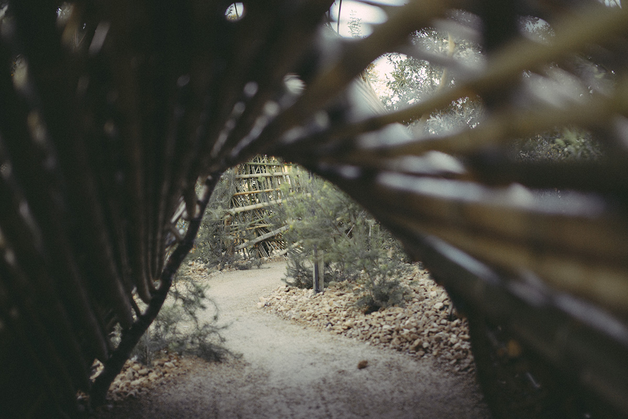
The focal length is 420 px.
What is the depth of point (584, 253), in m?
0.911
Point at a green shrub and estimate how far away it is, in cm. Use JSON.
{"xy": [340, 243], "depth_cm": 404.1}
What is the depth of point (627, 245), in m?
0.880
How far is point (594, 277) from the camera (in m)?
0.915
